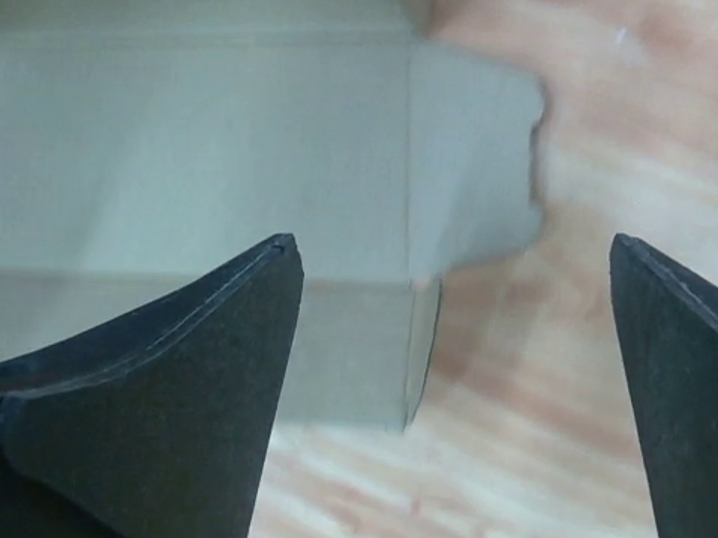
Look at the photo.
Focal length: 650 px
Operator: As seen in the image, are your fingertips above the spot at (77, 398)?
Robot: Yes.
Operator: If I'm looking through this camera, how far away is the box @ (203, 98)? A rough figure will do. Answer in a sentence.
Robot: The range from the camera to the box @ (203, 98) is 24 centimeters.
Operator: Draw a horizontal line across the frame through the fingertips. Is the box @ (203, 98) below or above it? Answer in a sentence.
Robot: In the frame, the box @ (203, 98) is above the fingertips.
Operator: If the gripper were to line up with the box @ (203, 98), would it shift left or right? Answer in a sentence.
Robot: To line up with the box @ (203, 98), the gripper must shift left.
